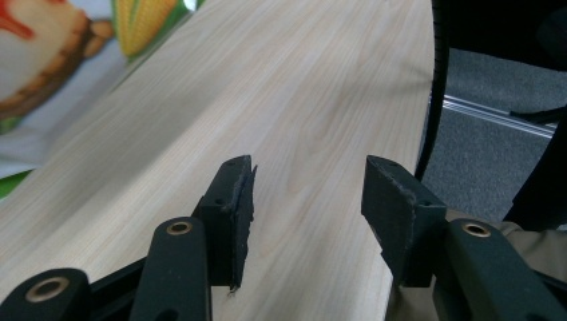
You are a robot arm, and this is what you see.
So how far away from us is pixel column 166, row 257 in this picture, in cm? From where the picture was taken, pixel column 166, row 257 is about 6.0 centimeters away.
Depth of pixel column 512, row 66 minus depth of pixel column 552, row 210, in cm? The distance from the camera to pixel column 512, row 66 exceeds that to pixel column 552, row 210 by 105.2 centimeters.
Which has more distance from the camera: pixel column 31, row 244 or pixel column 456, row 96? Between pixel column 456, row 96 and pixel column 31, row 244, the more distant from the lens is pixel column 456, row 96.
Tell me how far into the scene pixel column 211, row 193 sits, measured from the camera. Answer in cm. Pixel column 211, row 193 appears at a camera distance of 8.0 centimeters.
